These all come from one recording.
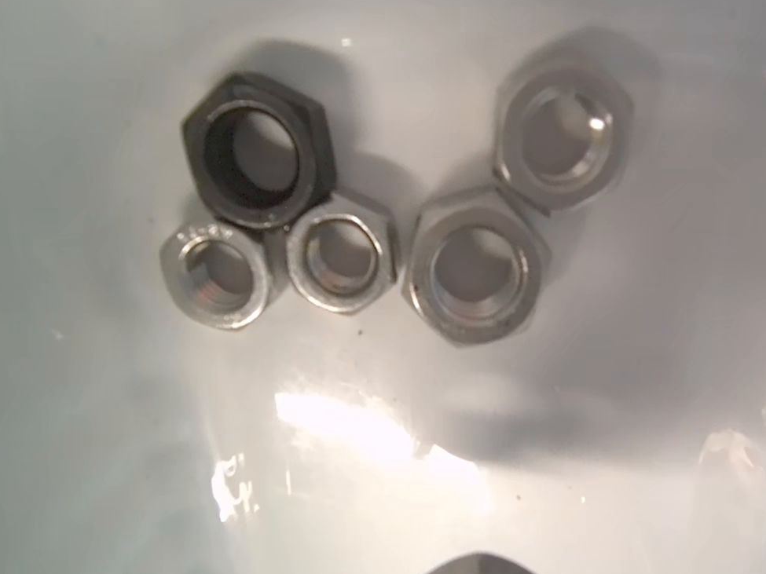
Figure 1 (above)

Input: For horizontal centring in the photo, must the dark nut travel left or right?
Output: Right.
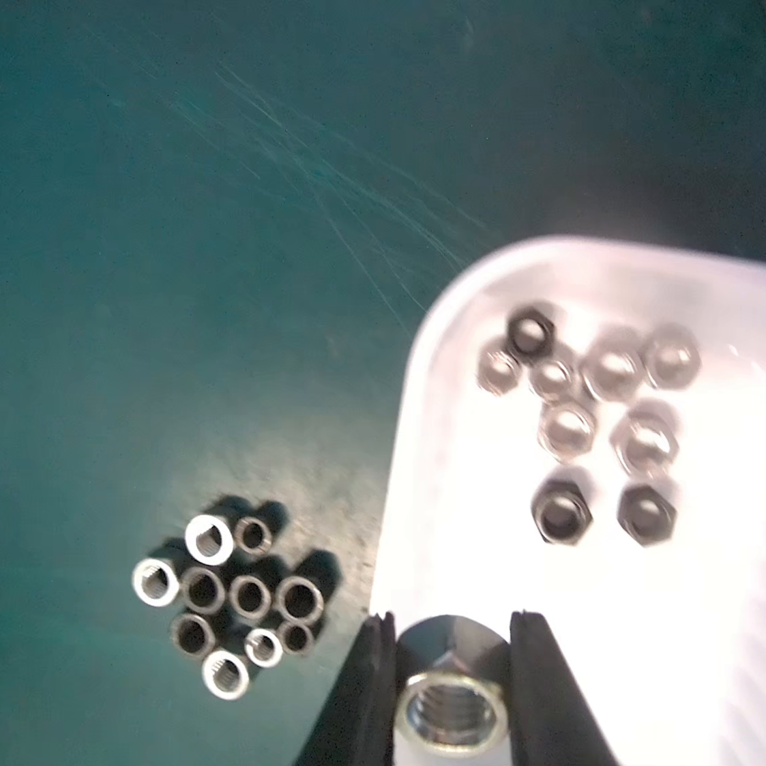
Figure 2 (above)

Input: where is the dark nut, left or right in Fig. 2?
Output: Right.
